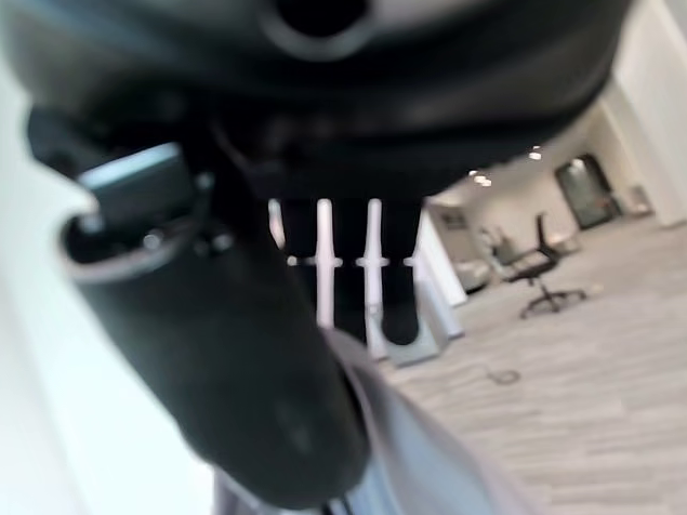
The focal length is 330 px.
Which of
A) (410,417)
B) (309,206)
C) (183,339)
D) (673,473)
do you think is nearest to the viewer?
(183,339)

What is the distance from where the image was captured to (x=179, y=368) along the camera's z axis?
0.205 feet

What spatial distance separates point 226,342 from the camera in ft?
0.205

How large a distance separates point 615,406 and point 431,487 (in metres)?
1.647

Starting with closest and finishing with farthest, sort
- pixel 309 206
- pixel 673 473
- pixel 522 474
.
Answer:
1. pixel 309 206
2. pixel 673 473
3. pixel 522 474

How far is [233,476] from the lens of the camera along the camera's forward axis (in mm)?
74

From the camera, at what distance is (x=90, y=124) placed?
54mm

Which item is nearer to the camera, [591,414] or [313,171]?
[313,171]

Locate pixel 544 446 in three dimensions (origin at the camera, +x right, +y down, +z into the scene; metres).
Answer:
(0.776, 0.729, 1.235)

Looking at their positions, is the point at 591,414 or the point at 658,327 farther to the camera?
the point at 658,327

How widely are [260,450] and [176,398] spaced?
2.2cm

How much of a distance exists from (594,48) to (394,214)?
0.067m

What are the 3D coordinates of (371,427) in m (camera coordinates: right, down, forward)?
(0.007, 0.045, 0.085)

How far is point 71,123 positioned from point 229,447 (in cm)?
6.8

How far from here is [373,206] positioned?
4.49 inches

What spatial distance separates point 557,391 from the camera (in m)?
1.549

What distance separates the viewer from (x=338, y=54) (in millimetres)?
47

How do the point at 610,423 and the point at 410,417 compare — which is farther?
the point at 610,423

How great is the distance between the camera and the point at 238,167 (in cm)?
6.1

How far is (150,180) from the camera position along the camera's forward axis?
0.176 feet

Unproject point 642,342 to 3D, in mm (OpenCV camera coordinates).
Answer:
(1470, 419, 1590)

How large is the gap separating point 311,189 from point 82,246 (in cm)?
4.5

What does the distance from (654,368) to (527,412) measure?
541mm
